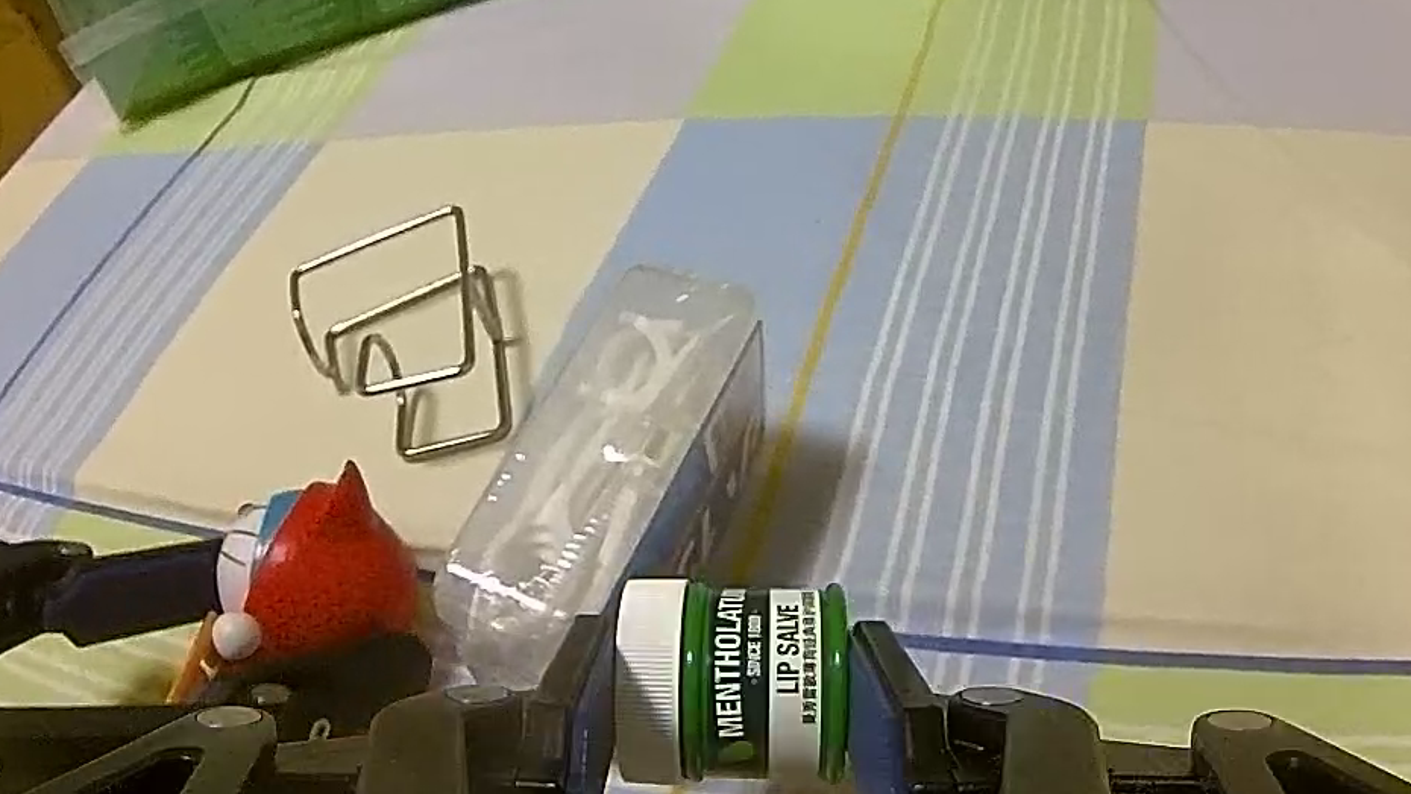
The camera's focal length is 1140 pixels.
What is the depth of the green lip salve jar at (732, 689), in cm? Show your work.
Actual size: about 2.4 cm
Edges: (732, 588), (732, 776)
Apparent size = 776 - 588 = 188 px
Depth = focal length * actual size / apparent size = 1140 * 2.4 / 188 = 14.6 cm
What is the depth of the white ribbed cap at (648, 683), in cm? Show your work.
Actual size: about 2.5 cm
Edges: (645, 782), (652, 578)
Apparent size = sqrt((652 - 645)^2 + (782 - 578)^2) = 204 px
Depth = focal length * actual size / apparent size = 1140 * 2.5 / 204 = 14.0 cm
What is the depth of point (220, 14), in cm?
43.5
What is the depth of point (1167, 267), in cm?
27.7
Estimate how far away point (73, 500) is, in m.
0.306
